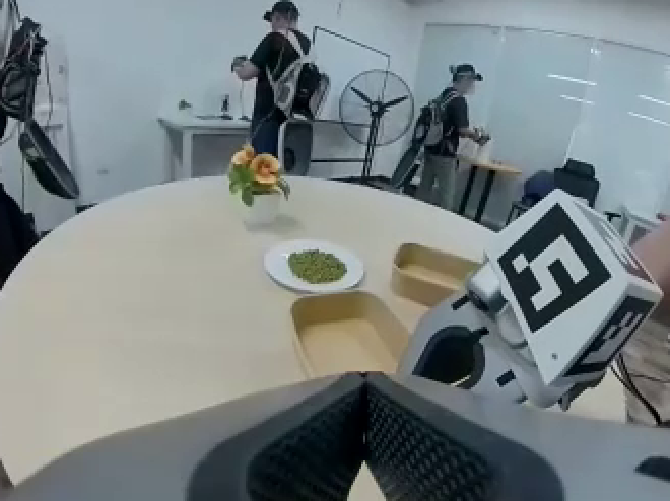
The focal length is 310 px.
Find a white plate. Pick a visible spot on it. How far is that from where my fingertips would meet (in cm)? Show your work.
Where the fingertips would meet: pixel (379, 363), depth ≈ 11.0 cm
White plate: pixel (275, 258), depth ≈ 46.5 cm
Forward = object depth - fingertip depth = 46.5 - 11.0 = 35.5 cm
Right of the fingertips ≈ -13.7 cm
Down from the fingertips ≈ 0.3 cm
Total distance = √(forward² + right² + down²) = √(35.5² + (-13.7)² + 0.3²) = 38.1 cm
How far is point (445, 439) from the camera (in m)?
0.060
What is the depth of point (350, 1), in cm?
310.3
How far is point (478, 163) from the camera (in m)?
3.005
